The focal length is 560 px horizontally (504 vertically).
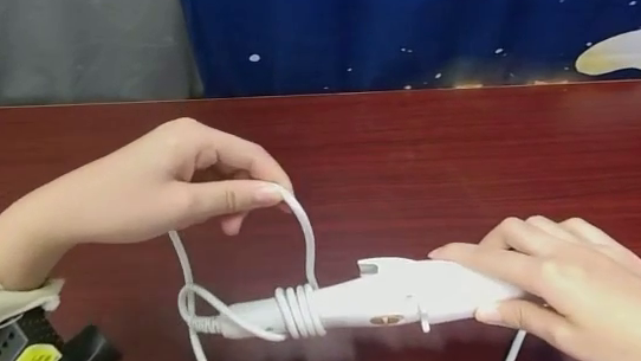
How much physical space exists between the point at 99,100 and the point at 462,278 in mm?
486

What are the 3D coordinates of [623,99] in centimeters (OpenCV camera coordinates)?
(36.1, -10.9, 68.2)

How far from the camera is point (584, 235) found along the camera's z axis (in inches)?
13.83

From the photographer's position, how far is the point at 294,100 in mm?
649

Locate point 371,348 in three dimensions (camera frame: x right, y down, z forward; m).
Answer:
(0.037, 0.138, 0.448)

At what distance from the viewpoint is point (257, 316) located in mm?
364

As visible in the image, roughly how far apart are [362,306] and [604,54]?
0.490 meters

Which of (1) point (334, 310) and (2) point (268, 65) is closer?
(1) point (334, 310)

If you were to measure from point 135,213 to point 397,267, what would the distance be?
0.183 m

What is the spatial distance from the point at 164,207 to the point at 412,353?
26.1 cm

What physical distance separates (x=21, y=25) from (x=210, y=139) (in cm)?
41.8

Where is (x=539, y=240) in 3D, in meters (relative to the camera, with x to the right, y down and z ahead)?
(0.128, 0.038, 0.348)

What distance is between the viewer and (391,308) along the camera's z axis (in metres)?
0.360

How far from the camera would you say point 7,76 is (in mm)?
606

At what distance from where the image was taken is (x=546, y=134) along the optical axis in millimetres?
631

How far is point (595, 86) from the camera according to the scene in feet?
2.279

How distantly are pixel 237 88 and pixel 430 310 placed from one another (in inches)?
15.04

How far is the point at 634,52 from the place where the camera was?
65.7cm

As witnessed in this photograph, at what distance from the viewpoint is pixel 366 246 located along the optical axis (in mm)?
496
